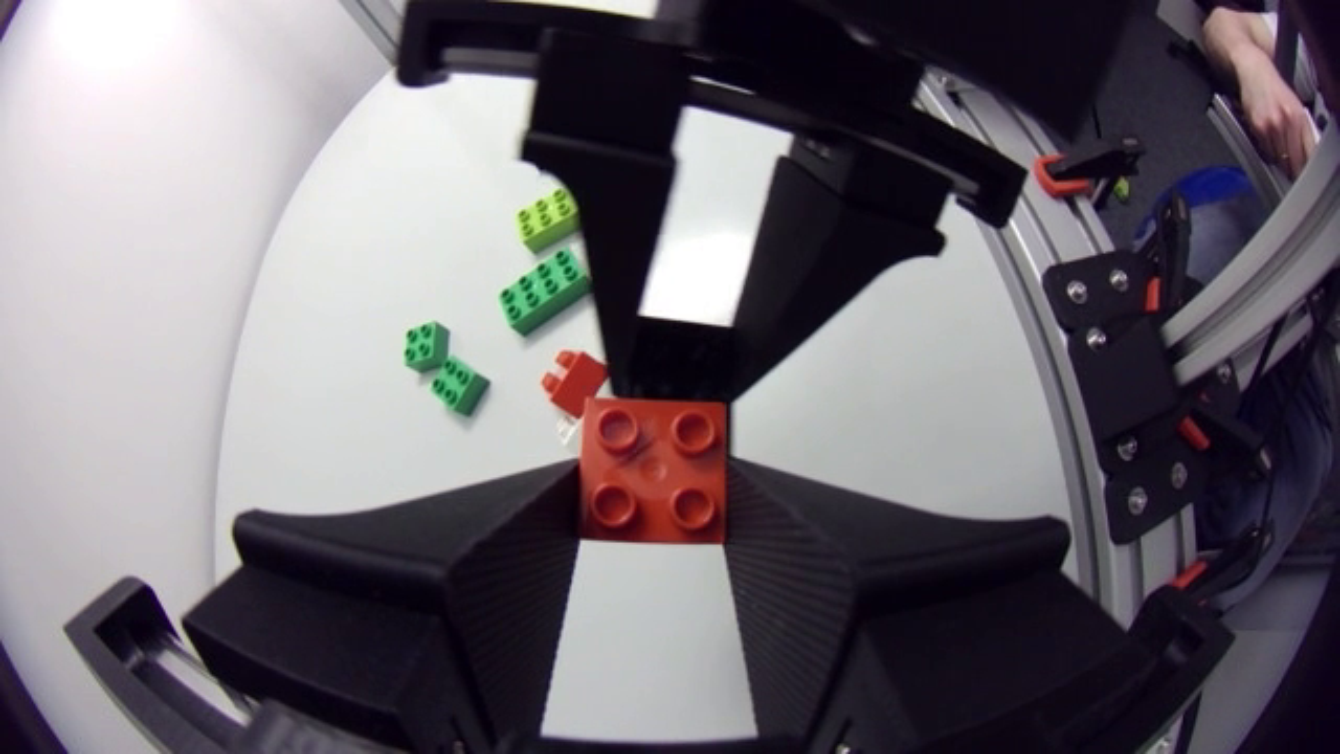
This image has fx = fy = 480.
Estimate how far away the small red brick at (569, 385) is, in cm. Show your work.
Actual span ~ 3.2 cm
Edge pixels: (555, 406), (590, 356)
Apparent span = sqrt((590 - 555)**2 + (406 - 356)**2) = 61 px
Distance = focal length * actual span / apparent span = 480 * 3.2 / 61 = 25.2 cm
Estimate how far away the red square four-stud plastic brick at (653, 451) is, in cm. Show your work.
Actual span ~ 3.1 cm
Edge pixels: (648, 541), (657, 401)
Apparent span = sqrt((657 - 648)**2 + (541 - 401)**2) = 140 px
Distance = focal length * actual span / apparent span = 480 * 3.1 / 140 = 10.6 cm
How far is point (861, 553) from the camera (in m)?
0.041
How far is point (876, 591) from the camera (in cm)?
3.6
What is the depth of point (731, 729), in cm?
19.5
